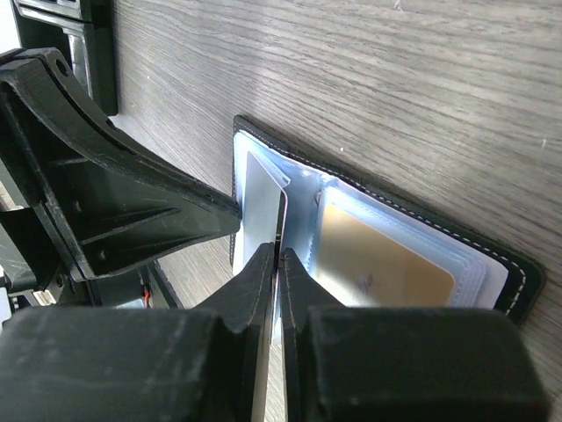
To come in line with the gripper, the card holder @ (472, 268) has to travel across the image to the left.
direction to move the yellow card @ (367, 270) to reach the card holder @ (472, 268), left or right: right
